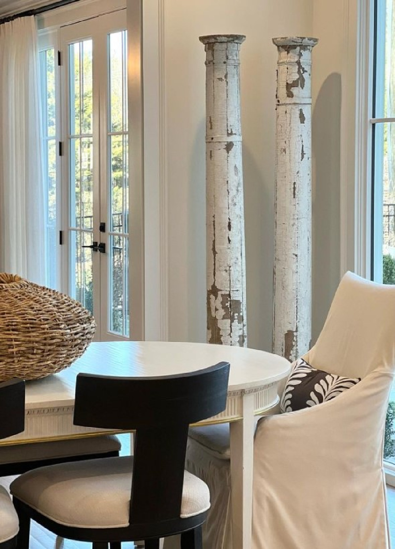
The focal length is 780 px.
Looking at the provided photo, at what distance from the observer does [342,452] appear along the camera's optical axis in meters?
2.37

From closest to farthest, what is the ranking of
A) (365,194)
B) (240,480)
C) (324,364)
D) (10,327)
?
(10,327) < (240,480) < (324,364) < (365,194)

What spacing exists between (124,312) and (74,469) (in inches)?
115

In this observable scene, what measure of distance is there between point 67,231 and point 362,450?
342 centimetres

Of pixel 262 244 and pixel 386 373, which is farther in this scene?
pixel 262 244

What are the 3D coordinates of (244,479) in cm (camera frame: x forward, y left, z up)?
(212, -13, -56)

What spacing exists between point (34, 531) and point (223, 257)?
1.34 m

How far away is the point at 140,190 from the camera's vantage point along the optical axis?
11.5 feet

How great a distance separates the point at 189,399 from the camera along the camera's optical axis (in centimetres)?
175

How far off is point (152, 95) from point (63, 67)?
6.90ft

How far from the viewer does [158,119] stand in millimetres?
3482

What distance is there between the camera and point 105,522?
1790 millimetres

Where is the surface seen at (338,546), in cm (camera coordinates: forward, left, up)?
(242, -44, -84)

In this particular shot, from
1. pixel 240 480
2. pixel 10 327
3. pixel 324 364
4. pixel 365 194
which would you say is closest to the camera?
pixel 10 327

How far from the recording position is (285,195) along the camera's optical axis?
345 centimetres

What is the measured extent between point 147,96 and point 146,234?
610 mm

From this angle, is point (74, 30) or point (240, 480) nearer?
point (240, 480)

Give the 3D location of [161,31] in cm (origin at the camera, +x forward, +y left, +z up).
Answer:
(346, 16, 108)

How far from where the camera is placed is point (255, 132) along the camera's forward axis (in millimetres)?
3756

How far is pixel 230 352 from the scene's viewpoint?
7.74ft

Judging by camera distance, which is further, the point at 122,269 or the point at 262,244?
the point at 122,269

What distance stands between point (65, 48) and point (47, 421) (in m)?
3.99

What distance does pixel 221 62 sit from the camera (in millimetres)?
3262
